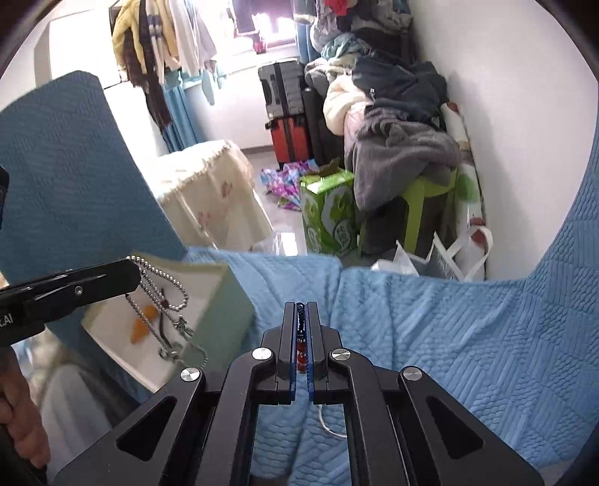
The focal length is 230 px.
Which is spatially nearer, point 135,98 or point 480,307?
point 480,307

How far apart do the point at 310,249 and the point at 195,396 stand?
88.8cm

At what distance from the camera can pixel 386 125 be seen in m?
0.53

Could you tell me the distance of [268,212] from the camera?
1.31 meters

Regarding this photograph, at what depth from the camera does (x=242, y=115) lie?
76.25 inches

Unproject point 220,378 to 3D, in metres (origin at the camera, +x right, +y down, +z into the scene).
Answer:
(-0.026, 0.044, 0.067)

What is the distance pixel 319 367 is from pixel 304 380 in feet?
0.71

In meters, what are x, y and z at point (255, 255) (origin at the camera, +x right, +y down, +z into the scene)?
(-0.081, 0.012, 0.441)

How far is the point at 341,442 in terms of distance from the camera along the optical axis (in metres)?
0.19

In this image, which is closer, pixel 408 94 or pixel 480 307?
pixel 480 307

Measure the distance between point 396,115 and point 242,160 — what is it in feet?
1.80

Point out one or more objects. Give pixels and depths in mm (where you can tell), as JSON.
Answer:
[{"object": "cloth-covered table", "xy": [210, 194], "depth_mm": 633}, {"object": "red-and-dark bead bracelet", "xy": [300, 351]}, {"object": "green carton", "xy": [330, 213], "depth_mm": 778}, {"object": "white jewelry box", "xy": [221, 299], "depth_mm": 255}, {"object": "chain", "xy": [165, 295]}, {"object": "blue quilted sofa cover", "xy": [468, 337], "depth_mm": 244}]

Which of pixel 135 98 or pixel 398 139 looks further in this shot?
pixel 135 98

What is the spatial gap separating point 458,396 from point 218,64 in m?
1.81

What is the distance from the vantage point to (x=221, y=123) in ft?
6.62

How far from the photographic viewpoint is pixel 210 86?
123.7cm

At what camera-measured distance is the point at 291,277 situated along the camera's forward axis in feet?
1.26

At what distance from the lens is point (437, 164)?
0.46 meters
